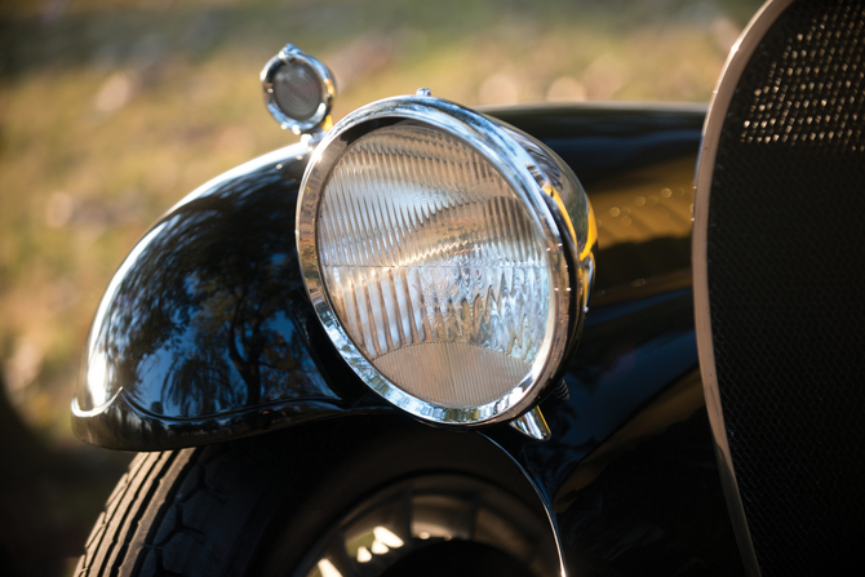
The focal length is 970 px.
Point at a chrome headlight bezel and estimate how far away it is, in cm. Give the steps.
Position in the image: (526, 186)
Edges: (378, 101), (549, 380)
Span in the image = √((549 − 378)² + (380 − 101)²) = 327 px
True span ≈ 23.8 cm
Depth = focal length × true span ÷ span in the image = 970 × 23.8 ÷ 327 = 70.6 cm
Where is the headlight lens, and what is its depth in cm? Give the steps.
Position in the image: (434, 266)
Edges: (351, 116), (517, 411)
Span in the image = √((517 − 351)² + (411 − 116)²) = 338 px
True span ≈ 27.3 cm
Depth = focal length × true span ÷ span in the image = 970 × 27.3 ÷ 338 = 78.3 cm
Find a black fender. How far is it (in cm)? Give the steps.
Position in the image: (253, 302)
Edges: (78, 390), (697, 137)
Span in the image = √((697 − 78)² + (390 − 137)²) = 669 px
True span ≈ 63.1 cm
Depth = focal length × true span ÷ span in the image = 970 × 63.1 ÷ 669 = 91.5 cm
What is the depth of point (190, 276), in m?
0.926
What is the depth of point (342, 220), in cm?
81.2
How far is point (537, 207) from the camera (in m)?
0.691
